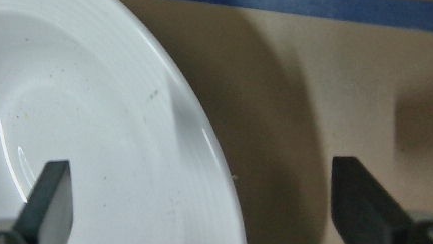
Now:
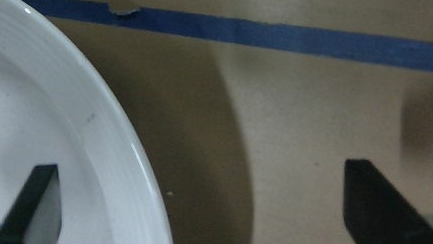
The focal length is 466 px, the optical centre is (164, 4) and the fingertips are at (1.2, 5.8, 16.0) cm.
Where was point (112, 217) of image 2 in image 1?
[176, 200]
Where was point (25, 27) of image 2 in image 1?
[83, 1]
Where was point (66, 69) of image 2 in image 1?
[127, 43]
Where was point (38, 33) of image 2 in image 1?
[97, 5]
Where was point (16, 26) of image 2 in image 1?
[73, 0]
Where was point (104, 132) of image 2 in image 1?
[168, 109]
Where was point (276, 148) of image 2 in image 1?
[355, 130]
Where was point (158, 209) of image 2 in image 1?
[228, 191]
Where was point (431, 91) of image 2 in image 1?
out of view
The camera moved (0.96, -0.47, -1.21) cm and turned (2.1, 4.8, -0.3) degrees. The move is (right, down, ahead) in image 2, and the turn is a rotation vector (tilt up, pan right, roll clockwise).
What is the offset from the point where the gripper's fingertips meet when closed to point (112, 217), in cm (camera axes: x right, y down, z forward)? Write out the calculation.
Same point in image 1: (176, 200)
Lens distortion: small
Corrected for the turn = (176, 200) rotated by (-2.1, -4.8, 0.3) degrees = (136, 221)
Disparity in x = 136 − 112 = 24 px
Pixels from centre = 136 − 164 = -28 px
Depth = (focal length × move right − pixels from centre × move ahead) ÷ disparity = (466 × 0.96 − (-28) × (-1.21)) ÷ 24 = (447.36 − 33.88) ÷ 24 = 413.48 ÷ 24 = 17.2 cm
Right of the camera = (x − centre x) × depth ÷ focal length = (112 − 164) × 17.2 ÷ 466 = -1.9 cm
Down from the camera = (y − centre y) × depth ÷ focal length = (217 − 4) × 17.2 ÷ 466 = 7.9 cm
Offset = (right, down, depth) − fingertips = (-1.9, 7.9, 17.2) − (1.2, 5.8, 16.0) = (-3.1, 2.1, 1.2) cm
Would the fingertips close on that exact spot? no
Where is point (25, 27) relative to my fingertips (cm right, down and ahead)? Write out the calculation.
Same point in image 1: (83, 1)
Lens distortion: small
Corrected for the turn = (83, 1) rotated by (-2.1, -4.8, 0.3) degrees = (42, 18)
Disparity in x = 42 − 25 = 17 px
Pixels from centre = 42 − 164 = -122 px
Depth = (focal length × move right − pixels from centre × move ahead) ÷ disparity = (466 × 0.96 − (-122) × (-1.21)) ÷ 17 = (447.36 − 147.62) ÷ 17 = 299.74 ÷ 17 = 17.6 cm
Right of the camera = (x − centre x) × depth ÷ focal length = (25 − 164) × 17.6 ÷ 466 = -5.2 cm
Down from the camera = (y − centre y) × depth ÷ focal length = (27 − 4) × 17.6 ÷ 466 = 0.9 cm
Offset = (right, down, depth) − fingertips = (-5.2, 0.9, 17.6) − (1.2, 5.8, 16.0) = (-6.4, -4.9, 1.6) cm
Would the fingertips close on that exact spot? no
